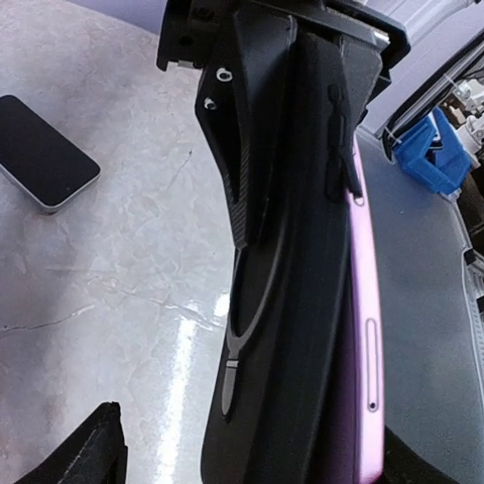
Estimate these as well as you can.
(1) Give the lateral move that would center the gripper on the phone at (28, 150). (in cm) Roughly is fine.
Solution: Left: 18 cm
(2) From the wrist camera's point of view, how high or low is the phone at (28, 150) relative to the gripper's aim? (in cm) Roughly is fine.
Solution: Up: 4 cm
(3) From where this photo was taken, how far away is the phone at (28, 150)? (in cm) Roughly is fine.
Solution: 28 cm
